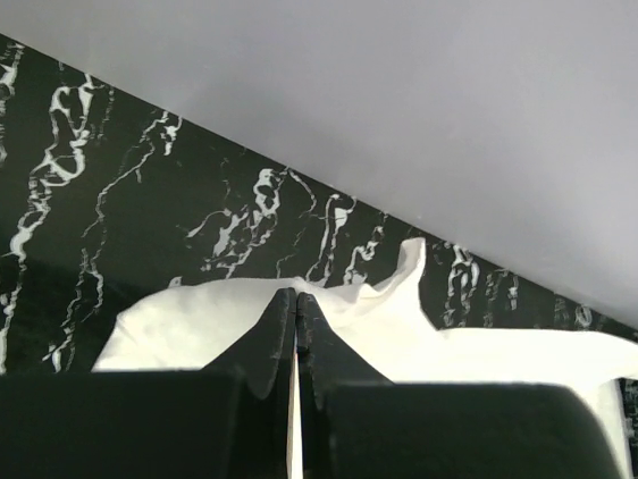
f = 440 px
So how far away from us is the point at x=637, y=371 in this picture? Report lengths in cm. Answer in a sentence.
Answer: The point at x=637, y=371 has a depth from the camera of 54.9 centimeters.
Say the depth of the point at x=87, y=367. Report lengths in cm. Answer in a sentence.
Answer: The point at x=87, y=367 has a depth from the camera of 28.9 centimeters.
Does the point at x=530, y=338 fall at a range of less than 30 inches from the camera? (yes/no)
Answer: Yes.
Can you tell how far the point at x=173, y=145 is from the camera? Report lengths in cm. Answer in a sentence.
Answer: Looking through the camera, the point at x=173, y=145 is about 35.4 centimeters away.
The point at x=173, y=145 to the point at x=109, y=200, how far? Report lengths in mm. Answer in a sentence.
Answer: A straight line from the point at x=173, y=145 to the point at x=109, y=200 would be 68 millimeters long.
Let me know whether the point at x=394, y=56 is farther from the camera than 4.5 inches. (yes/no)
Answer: Yes.
